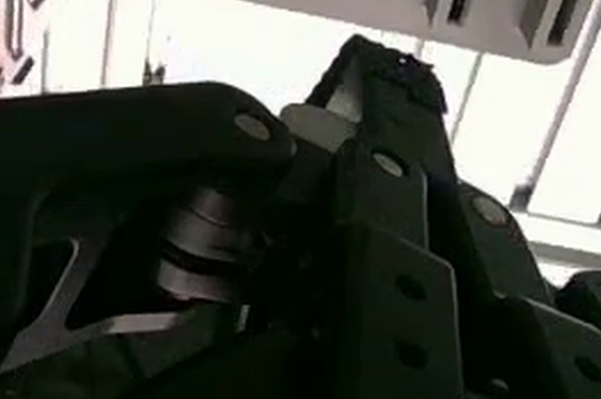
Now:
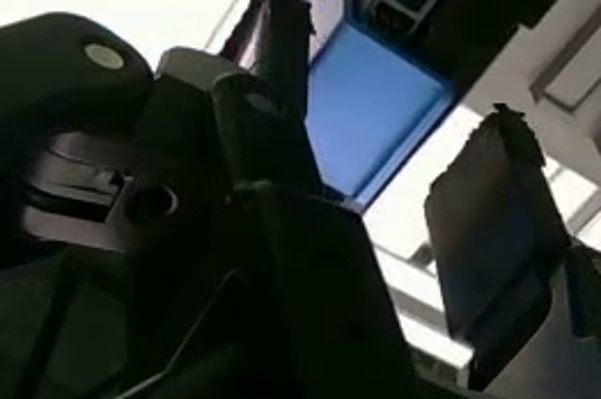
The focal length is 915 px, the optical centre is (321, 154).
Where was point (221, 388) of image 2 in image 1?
on the gripper
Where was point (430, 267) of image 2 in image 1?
hidden
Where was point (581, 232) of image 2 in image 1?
[473, 97]
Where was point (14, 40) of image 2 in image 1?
on the gripper
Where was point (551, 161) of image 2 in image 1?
[408, 38]
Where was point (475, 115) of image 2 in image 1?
[315, 19]
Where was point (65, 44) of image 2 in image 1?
on the gripper
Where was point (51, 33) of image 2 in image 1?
on the gripper
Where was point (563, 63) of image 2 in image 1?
out of view
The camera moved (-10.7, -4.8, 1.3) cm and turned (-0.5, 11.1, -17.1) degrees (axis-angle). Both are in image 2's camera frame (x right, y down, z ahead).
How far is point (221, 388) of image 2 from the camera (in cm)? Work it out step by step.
Match in image 1: it moves with the camera, so can't triangulate
Depth ≈ 7.9 cm
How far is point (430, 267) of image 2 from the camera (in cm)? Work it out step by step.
Match in image 1: hidden, so can't triangulate
Depth ≈ 37.0 cm
